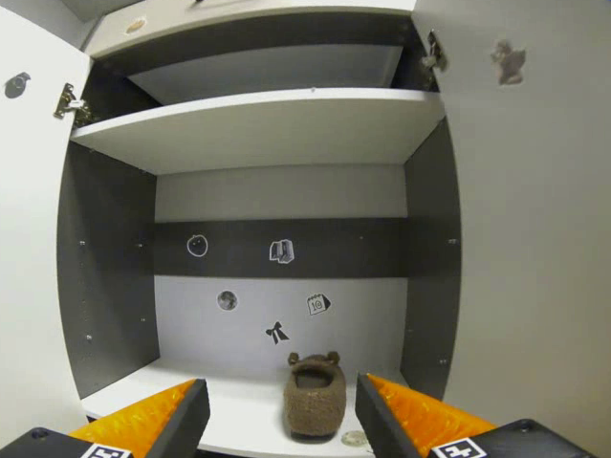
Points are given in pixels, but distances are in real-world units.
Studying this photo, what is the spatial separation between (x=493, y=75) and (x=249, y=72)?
44.6 cm

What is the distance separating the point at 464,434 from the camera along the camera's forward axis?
0.234ft

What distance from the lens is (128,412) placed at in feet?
0.28

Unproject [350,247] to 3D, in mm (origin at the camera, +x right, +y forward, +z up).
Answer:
(81, 537, -36)

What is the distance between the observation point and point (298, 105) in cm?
32.6

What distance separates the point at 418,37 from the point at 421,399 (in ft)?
1.56

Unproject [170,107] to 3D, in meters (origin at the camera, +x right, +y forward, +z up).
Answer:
(-0.162, 0.319, 0.173)

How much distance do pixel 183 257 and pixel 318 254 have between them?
263 millimetres

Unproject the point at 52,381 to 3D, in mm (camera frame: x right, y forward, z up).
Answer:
(-319, 232, -218)

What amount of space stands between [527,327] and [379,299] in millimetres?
371

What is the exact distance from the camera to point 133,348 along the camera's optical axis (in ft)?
1.47

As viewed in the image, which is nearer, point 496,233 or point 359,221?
point 496,233

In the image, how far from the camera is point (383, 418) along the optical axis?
0.10 metres

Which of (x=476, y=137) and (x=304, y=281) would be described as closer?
(x=476, y=137)

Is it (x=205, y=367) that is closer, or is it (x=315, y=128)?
(x=315, y=128)

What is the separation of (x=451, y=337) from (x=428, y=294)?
114mm

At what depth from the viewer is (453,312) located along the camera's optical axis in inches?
12.22

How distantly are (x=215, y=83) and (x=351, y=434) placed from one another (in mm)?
710

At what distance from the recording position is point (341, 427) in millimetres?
321

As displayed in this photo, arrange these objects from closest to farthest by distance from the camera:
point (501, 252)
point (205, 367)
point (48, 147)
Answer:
point (501, 252) → point (48, 147) → point (205, 367)

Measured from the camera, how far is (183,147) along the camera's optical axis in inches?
17.16

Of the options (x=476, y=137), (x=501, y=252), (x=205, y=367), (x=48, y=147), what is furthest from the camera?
(x=205, y=367)

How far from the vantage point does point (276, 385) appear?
45.2 cm
